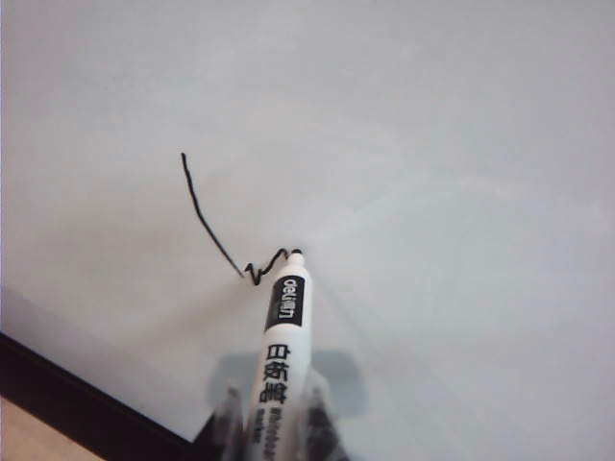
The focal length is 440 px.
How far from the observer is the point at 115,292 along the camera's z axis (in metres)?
0.266

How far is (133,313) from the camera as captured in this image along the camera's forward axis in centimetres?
26.3

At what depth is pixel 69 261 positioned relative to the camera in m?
0.274

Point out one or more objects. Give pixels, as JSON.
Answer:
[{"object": "pen", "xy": [281, 356]}]

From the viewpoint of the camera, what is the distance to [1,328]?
28.8 cm

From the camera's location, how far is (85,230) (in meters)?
0.274

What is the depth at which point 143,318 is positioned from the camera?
26.2 centimetres
